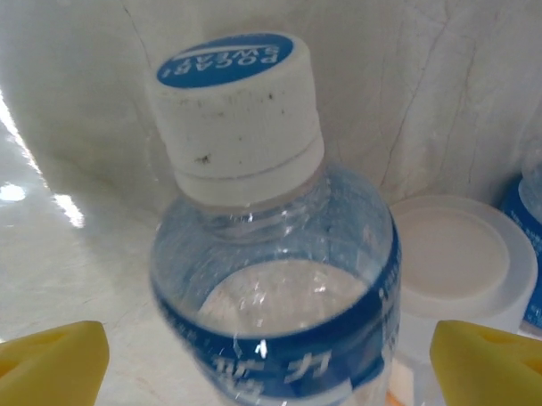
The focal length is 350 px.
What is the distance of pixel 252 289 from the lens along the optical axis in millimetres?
74

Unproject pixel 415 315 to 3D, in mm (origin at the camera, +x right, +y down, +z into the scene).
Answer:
(47, 37, 114)

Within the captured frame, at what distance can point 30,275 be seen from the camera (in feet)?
0.37

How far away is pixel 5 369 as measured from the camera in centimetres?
6.9

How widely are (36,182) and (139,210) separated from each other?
0.03 metres

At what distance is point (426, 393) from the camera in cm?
15.6

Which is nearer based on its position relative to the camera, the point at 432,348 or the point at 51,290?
the point at 432,348

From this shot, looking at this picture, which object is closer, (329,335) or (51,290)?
(329,335)

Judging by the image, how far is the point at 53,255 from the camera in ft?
0.36

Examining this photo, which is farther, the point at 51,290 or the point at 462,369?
the point at 51,290

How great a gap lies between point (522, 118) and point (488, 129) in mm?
15

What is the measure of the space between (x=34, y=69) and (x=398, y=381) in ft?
0.59

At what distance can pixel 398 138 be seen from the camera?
0.12m

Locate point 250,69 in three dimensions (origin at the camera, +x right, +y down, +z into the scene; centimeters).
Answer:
(-0.3, -2.2, 5.6)

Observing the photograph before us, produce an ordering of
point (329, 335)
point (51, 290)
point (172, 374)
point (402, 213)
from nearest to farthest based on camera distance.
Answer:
point (329, 335), point (51, 290), point (402, 213), point (172, 374)

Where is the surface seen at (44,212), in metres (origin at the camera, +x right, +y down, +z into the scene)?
(-0.067, 0.003, 0.101)

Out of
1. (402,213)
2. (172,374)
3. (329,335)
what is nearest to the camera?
(329,335)

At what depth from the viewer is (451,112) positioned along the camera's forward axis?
125mm

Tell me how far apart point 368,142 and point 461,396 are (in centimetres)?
7.8

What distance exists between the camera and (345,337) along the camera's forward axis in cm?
7.0

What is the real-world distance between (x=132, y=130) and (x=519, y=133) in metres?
0.15

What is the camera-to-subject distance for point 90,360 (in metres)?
0.09
